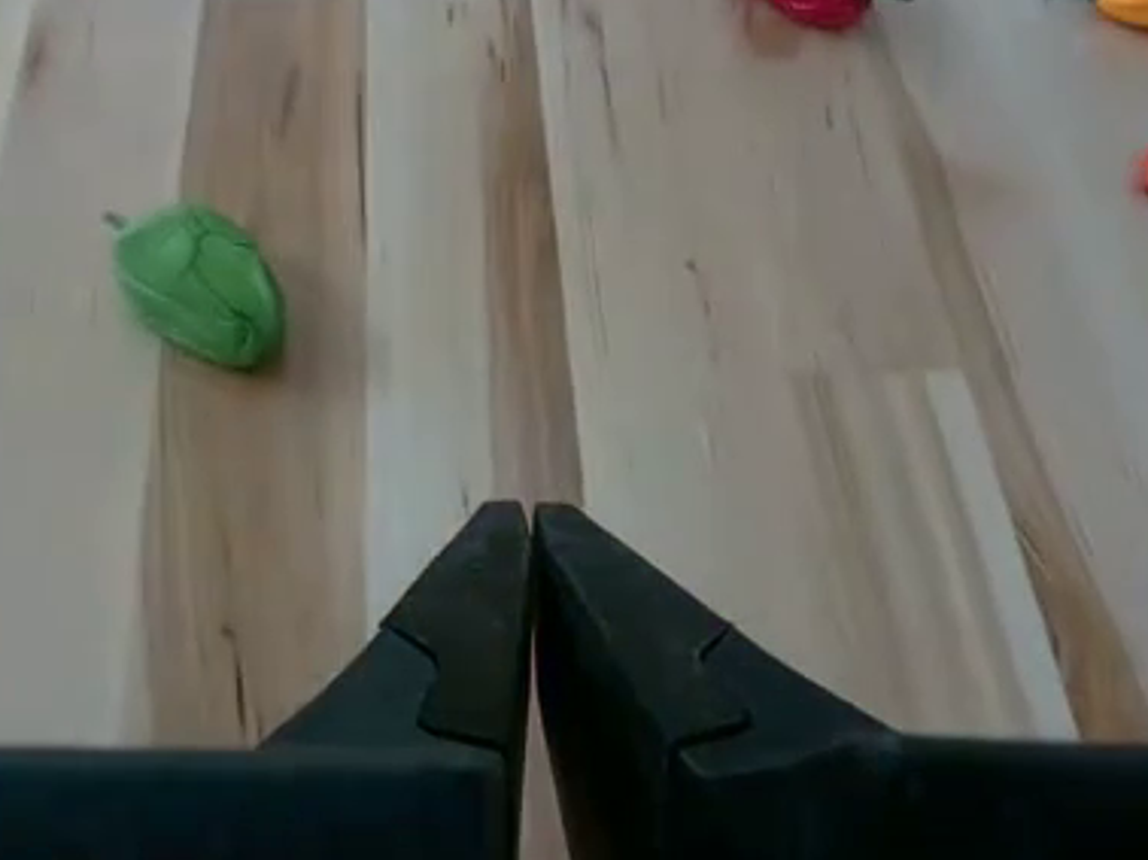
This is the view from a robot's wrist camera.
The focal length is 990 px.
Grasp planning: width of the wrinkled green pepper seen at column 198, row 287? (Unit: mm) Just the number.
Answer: 30
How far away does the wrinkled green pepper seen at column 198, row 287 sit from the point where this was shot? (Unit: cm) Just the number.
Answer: 19.9
